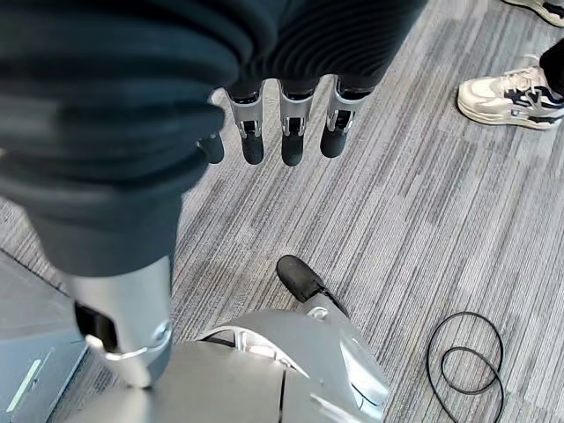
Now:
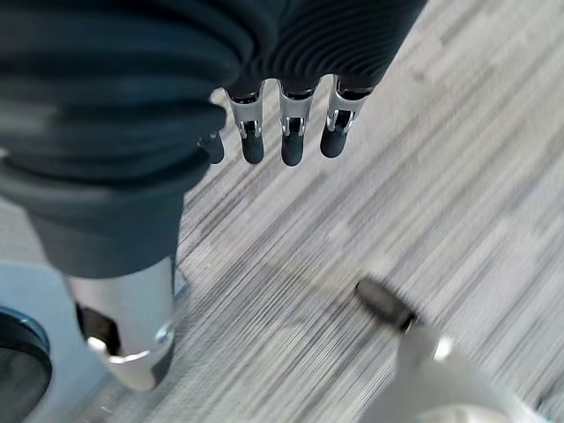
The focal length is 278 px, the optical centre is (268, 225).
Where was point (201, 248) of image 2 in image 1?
hidden
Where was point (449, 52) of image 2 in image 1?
hidden
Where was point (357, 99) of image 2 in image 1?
on the gripper
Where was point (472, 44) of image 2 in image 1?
hidden
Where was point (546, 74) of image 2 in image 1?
hidden
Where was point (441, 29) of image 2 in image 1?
hidden
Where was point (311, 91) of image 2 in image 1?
on the gripper
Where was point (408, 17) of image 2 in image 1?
on the gripper
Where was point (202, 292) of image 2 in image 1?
hidden
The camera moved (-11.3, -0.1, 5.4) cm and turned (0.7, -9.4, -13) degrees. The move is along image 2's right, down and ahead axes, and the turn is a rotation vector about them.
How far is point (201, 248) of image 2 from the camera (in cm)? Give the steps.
Match in image 1: hidden, so can't triangulate
Estimated depth: about 66.0 cm
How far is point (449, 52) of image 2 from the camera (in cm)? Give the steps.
Match in image 1: hidden, so can't triangulate
Estimated depth: about 66.5 cm
